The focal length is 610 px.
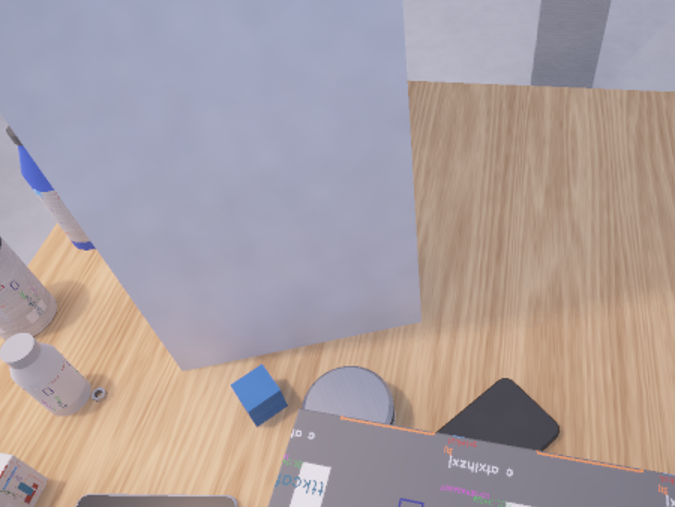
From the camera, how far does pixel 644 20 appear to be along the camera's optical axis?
2262mm

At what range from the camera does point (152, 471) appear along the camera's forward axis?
0.59 meters

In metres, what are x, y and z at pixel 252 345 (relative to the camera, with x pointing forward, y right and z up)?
(0.631, -0.085, -0.094)

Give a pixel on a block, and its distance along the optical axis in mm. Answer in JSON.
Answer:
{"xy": [260, 395], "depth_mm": 579}

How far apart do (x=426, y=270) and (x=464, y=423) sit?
0.19 m

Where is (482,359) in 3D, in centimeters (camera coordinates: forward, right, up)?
(60.6, 14.6, -10.7)

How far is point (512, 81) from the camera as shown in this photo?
212.9cm

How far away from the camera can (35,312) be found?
68.4 cm

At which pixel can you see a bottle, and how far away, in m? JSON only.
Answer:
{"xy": [45, 374], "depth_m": 0.585}

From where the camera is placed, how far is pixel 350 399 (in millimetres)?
562

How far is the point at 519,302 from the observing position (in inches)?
25.21

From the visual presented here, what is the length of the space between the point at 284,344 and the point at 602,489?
428mm

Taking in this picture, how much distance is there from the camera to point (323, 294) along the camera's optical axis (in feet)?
1.91

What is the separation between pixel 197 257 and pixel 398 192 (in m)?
0.17

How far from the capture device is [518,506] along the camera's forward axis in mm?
242
